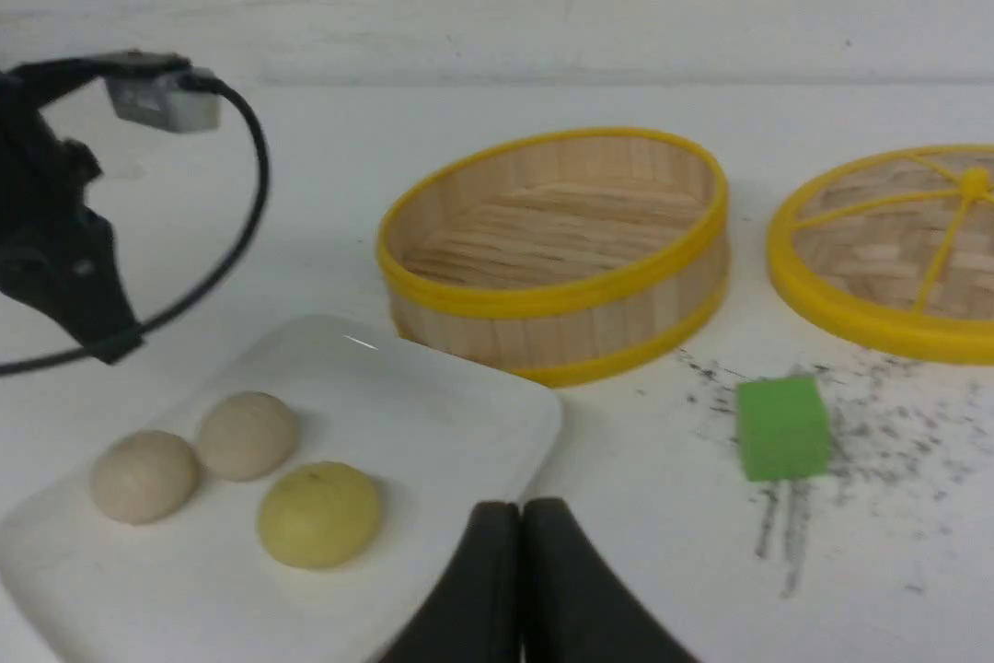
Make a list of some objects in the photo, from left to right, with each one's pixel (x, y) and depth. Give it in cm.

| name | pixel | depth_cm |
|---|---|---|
| beige round food | [144, 477] | 42.3 |
| beige round food | [247, 436] | 43.3 |
| yellow round food | [318, 515] | 37.1 |
| round wooden basket | [572, 257] | 52.8 |
| green block | [783, 427] | 36.9 |

